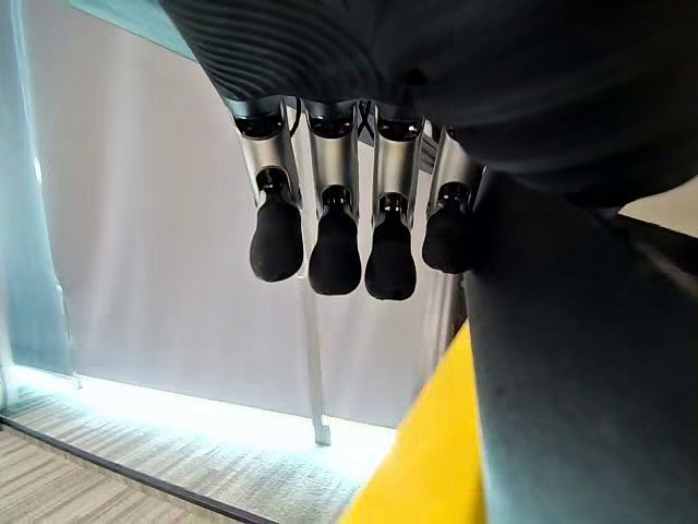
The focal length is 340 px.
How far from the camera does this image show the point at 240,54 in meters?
0.068

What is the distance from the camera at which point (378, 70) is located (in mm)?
63

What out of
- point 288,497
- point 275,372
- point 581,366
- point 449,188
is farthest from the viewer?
point 275,372

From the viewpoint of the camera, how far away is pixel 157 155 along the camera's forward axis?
0.967 m

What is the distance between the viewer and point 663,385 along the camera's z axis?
0.167ft

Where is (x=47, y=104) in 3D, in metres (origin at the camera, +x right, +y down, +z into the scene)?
(-0.945, -0.544, 1.040)

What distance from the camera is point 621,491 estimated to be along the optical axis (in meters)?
0.051

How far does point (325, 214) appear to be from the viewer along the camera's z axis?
120 mm

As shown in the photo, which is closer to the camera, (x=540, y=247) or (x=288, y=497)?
(x=540, y=247)

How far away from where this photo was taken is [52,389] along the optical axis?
1.249m

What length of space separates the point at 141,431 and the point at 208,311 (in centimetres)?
42.8

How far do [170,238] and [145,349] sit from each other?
15.73 inches

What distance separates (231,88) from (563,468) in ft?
0.331

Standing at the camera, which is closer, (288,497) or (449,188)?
(449,188)

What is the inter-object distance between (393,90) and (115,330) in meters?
1.379

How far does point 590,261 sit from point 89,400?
1.550m

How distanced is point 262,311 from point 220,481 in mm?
442

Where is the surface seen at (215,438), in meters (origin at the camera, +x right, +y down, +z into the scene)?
(-0.416, 0.461, 1.014)

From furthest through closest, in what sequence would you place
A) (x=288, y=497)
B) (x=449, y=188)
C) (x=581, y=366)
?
1. (x=288, y=497)
2. (x=449, y=188)
3. (x=581, y=366)

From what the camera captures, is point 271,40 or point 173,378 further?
point 173,378

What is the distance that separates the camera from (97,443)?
1007mm

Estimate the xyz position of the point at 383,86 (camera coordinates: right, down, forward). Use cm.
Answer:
(0.5, -3.8, 6.6)

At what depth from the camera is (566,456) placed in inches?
2.33
